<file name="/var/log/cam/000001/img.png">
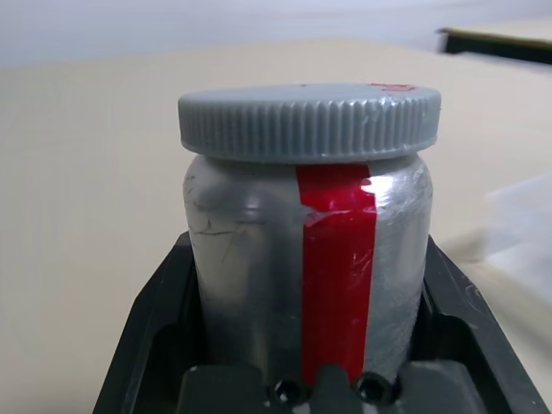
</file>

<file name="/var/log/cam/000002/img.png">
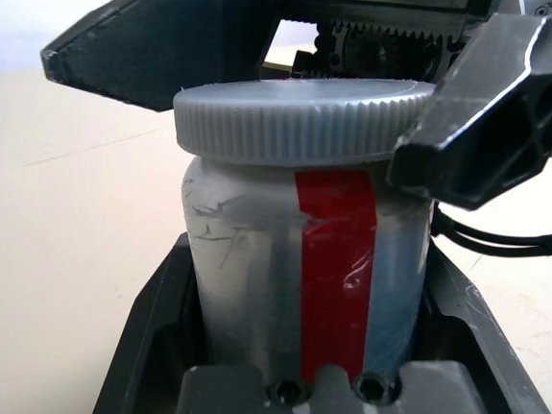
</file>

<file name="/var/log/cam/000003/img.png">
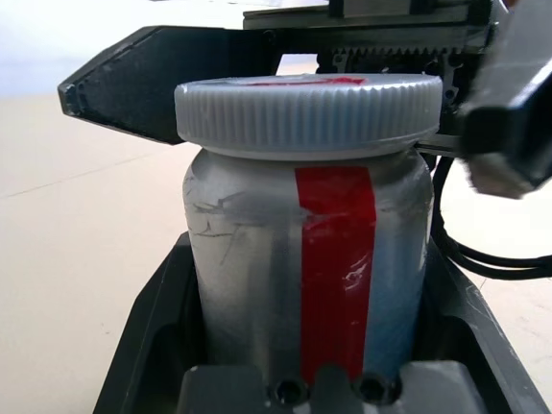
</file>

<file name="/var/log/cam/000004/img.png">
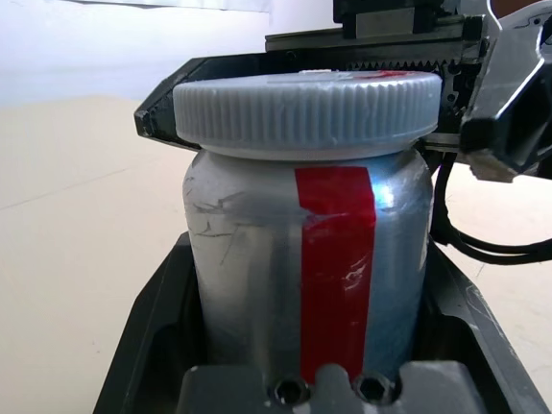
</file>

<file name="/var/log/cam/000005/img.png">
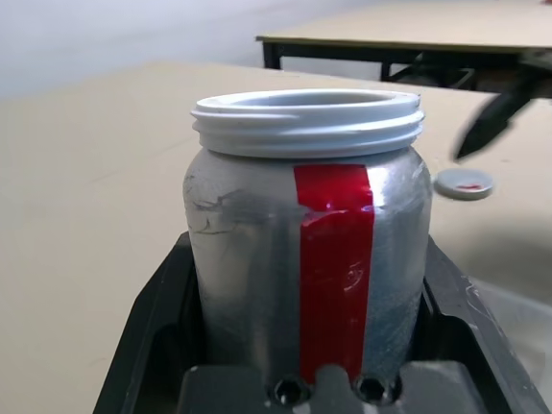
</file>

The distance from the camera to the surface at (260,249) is 6.6 centimetres.
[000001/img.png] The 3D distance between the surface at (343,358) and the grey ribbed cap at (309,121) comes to 4.7 centimetres.
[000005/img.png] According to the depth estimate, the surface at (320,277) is 6.7 centimetres from the camera.
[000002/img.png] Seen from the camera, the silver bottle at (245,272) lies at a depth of 7.4 centimetres.
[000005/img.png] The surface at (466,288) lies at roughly 8.2 centimetres from the camera.
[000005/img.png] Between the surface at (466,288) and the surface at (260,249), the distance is 4.8 centimetres.
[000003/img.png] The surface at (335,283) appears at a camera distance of 7.5 centimetres.
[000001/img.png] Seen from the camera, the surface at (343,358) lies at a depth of 7.5 centimetres.
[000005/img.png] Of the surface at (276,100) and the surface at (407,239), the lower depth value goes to the surface at (407,239).
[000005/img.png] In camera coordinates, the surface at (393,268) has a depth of 7.2 centimetres.
